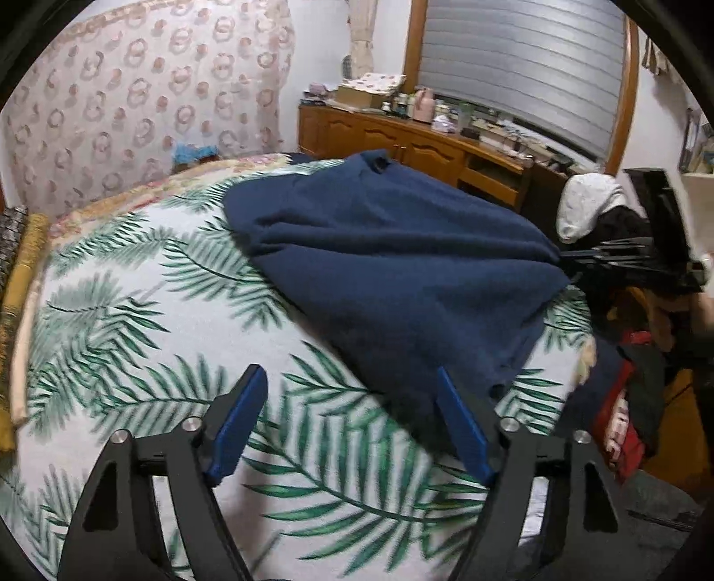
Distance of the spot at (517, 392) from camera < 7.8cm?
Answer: no
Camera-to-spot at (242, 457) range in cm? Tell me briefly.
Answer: 11.3cm or so.
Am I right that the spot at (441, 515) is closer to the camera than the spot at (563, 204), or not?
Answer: yes
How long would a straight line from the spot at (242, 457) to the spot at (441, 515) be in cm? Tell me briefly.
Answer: Straight line: 10.3cm.
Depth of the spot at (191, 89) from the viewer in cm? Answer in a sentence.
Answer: The camera is 122.9cm from the spot at (191, 89).
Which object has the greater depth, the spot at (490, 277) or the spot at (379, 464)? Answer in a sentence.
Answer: The spot at (490, 277) is the more distant one.
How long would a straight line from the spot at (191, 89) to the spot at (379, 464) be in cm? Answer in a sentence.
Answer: It comes to 217.5cm.
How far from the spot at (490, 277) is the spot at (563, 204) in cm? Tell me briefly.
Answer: Roughly 57.5cm in a straight line.
